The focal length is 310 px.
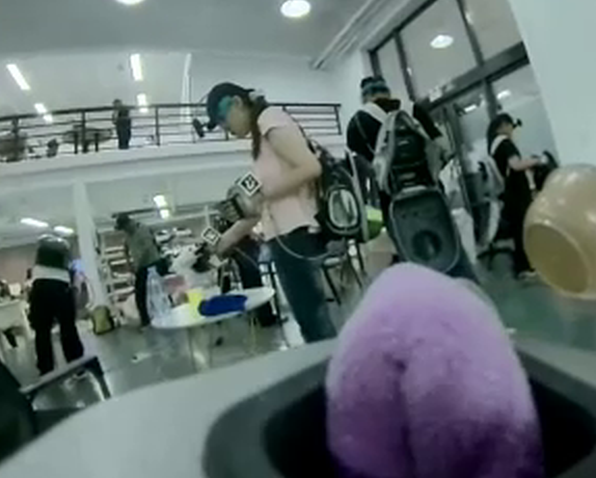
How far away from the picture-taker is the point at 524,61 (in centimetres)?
295.6

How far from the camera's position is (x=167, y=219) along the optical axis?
5.92 metres

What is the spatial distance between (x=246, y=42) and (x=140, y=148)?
3094 millimetres

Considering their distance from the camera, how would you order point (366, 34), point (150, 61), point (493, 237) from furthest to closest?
point (150, 61), point (366, 34), point (493, 237)

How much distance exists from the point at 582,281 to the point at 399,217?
1588 millimetres

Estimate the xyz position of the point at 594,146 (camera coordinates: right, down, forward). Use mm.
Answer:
(3171, -924, 2273)

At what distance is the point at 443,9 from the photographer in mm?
3974

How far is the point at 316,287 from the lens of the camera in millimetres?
1237

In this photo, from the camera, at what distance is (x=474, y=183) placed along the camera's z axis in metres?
4.42

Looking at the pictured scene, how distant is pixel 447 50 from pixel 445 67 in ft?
0.96

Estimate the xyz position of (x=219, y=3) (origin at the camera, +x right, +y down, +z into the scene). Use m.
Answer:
(-1.908, -4.487, 5.434)

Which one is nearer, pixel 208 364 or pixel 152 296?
pixel 152 296

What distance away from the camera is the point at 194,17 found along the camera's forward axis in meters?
5.53

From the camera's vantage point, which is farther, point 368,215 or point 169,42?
point 169,42

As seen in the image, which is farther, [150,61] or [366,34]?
[150,61]

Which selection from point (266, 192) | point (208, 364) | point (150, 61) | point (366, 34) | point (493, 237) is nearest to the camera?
point (266, 192)

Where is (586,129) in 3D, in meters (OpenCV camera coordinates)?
(3.111, -1.135, 2.309)

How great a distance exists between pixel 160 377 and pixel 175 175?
3.88m

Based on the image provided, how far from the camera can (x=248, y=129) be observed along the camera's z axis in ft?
4.28

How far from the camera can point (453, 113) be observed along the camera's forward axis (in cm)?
439.9

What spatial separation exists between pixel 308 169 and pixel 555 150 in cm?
360.8

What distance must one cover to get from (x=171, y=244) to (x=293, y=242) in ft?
16.32

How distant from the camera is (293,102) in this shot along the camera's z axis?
6403mm
